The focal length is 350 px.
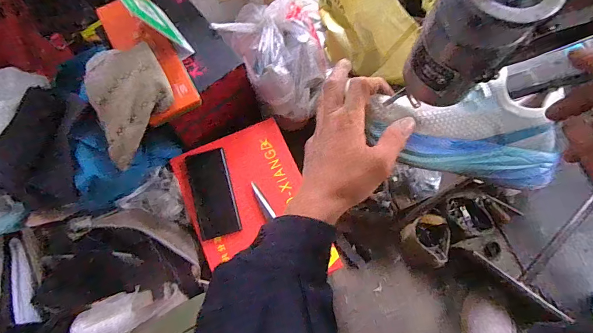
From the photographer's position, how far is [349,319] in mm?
695

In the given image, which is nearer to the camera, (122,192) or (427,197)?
(122,192)

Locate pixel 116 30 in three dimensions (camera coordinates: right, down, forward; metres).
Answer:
(-0.290, -0.219, 0.562)

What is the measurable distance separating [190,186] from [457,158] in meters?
0.457

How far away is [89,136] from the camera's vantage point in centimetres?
57.1

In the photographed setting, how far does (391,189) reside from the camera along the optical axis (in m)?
0.702

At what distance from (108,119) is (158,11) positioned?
0.663 feet

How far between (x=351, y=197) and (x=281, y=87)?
14.49 inches

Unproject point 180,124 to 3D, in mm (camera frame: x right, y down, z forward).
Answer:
(-212, -77, 639)

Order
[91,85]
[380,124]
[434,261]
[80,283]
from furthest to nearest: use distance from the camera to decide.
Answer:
1. [434,261]
2. [80,283]
3. [91,85]
4. [380,124]

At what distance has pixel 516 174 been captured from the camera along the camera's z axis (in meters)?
0.370

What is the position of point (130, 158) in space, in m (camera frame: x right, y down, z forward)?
(-0.264, -0.013, 0.556)

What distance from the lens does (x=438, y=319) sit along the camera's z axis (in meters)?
0.704

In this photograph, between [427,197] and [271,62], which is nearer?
[271,62]

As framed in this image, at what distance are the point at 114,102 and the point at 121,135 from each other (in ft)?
0.168

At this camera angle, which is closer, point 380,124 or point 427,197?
point 380,124

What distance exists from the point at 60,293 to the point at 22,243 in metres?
0.118

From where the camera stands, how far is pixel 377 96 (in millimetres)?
367

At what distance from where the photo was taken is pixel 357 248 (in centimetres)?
74.1

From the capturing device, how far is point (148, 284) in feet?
1.888

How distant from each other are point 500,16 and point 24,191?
669 mm

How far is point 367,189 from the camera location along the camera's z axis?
0.329m

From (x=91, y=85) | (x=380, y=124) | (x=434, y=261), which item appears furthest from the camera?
(x=434, y=261)
